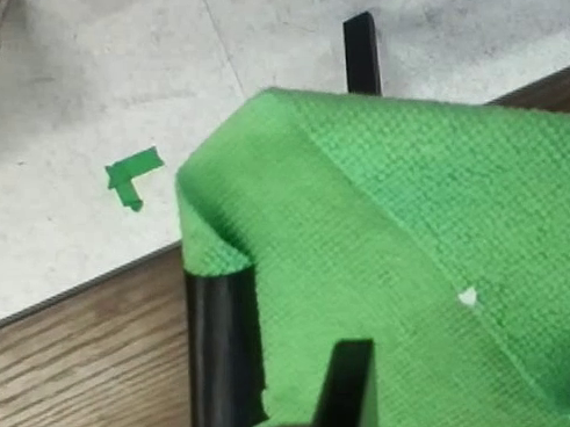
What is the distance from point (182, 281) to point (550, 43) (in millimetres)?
666

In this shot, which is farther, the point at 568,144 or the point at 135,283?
the point at 135,283

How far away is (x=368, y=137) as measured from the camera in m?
0.19

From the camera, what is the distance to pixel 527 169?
17.5 centimetres

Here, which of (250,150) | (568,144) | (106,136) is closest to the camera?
(568,144)

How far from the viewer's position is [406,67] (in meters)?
0.88

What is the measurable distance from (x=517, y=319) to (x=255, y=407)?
7.6 centimetres

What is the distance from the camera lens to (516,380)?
20.4 centimetres

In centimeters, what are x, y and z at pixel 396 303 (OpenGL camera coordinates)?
(2.7, -2.2, -20.9)

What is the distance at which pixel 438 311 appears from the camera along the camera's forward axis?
206mm

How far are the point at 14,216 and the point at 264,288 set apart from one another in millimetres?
929

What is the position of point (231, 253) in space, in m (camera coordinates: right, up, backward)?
(-0.012, -0.010, -0.216)

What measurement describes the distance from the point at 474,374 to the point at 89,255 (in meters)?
0.91

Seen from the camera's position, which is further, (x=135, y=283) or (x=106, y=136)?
(x=106, y=136)

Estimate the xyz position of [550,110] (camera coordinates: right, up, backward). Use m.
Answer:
(0.058, 0.023, -0.182)

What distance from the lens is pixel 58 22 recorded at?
100.9 cm

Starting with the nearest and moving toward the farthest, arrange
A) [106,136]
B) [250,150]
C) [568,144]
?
[568,144] < [250,150] < [106,136]

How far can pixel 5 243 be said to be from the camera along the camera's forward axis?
3.655 ft

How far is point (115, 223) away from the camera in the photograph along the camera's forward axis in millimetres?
1053

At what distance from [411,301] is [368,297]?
11 millimetres

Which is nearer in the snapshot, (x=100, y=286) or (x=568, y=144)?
(x=568, y=144)

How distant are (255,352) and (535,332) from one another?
0.07 meters

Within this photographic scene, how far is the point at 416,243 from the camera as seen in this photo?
0.652 ft
